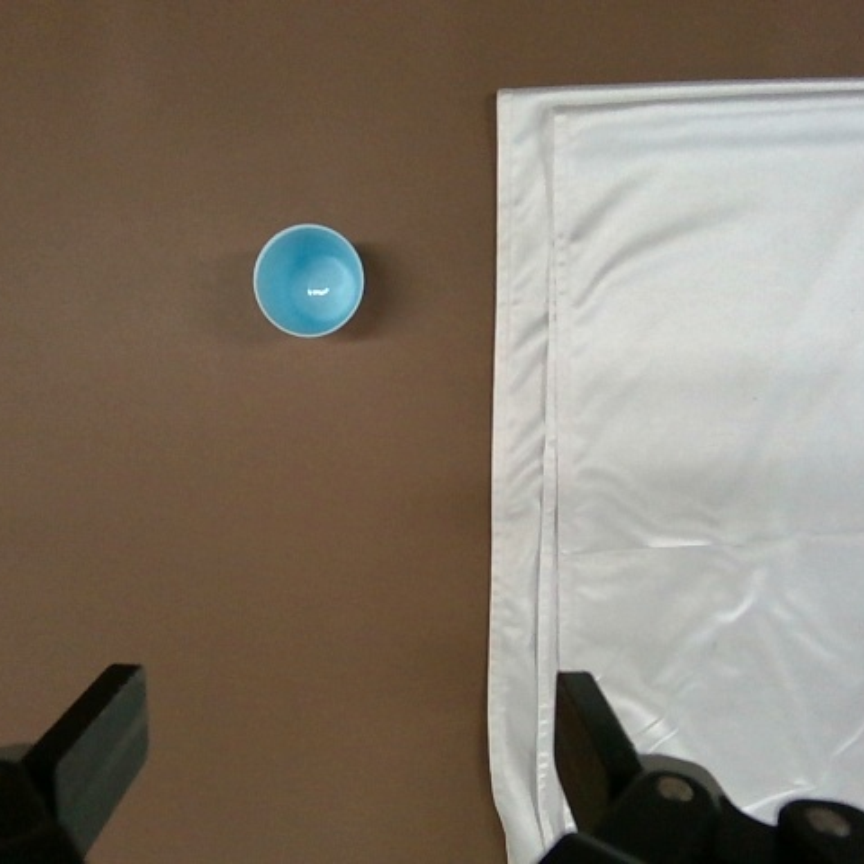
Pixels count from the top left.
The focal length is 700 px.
**Left/right offset of the blue cup with respect to the end effector in cm? Just the number. Positive means right.**
-6.0

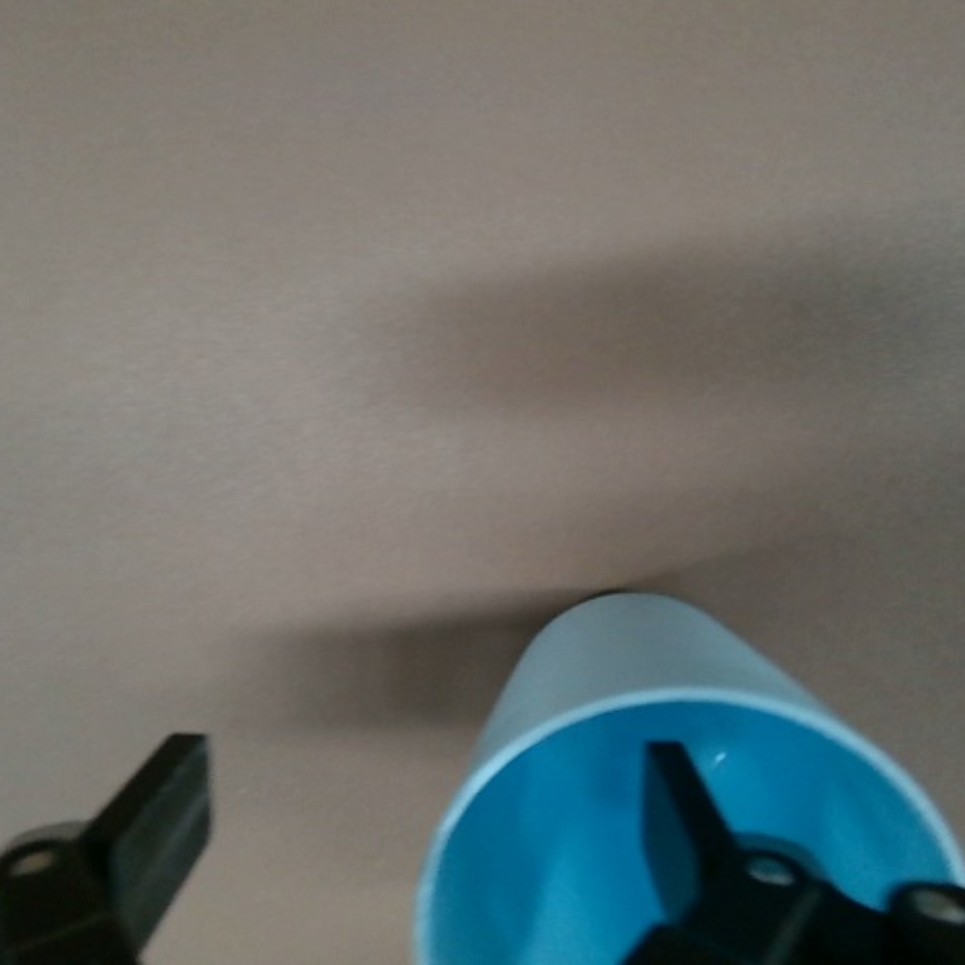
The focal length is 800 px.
**Left/right offset of the blue cup with respect to the end effector in cm? Just the number. Use signs: + is right.**
+2.3

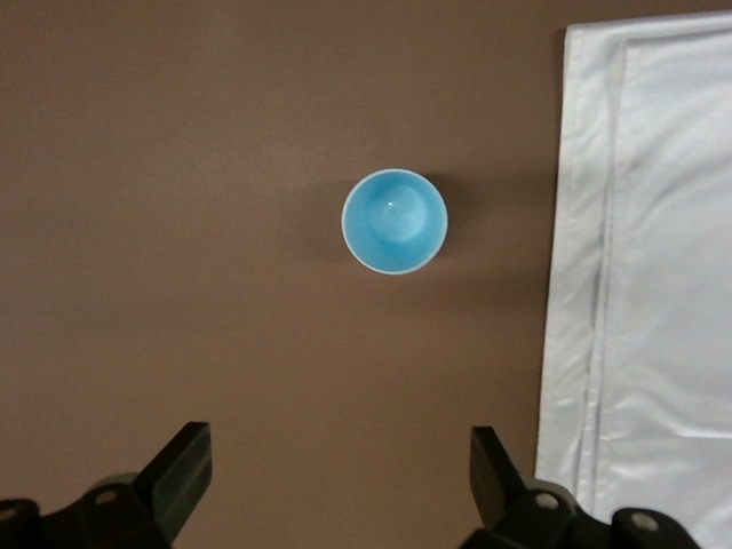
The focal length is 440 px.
**Left/right offset of the cloth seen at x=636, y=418 with respect to the end effector in cm? Just the number. Positive means right.**
+26.6

